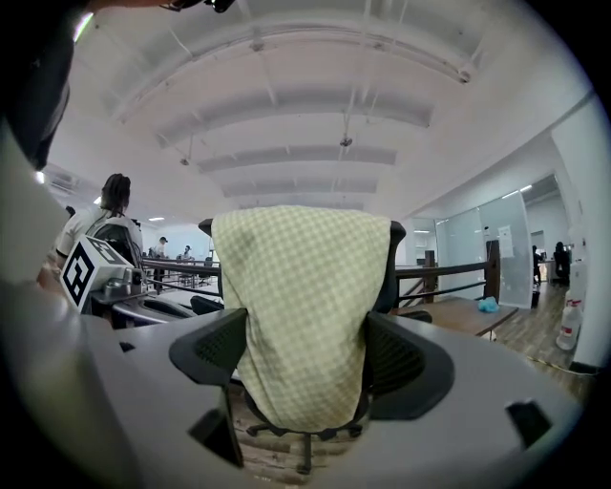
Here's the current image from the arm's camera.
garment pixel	<302, 306>
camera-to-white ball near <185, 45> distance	can't see any white ball
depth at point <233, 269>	9 cm
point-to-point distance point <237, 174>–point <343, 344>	470 cm
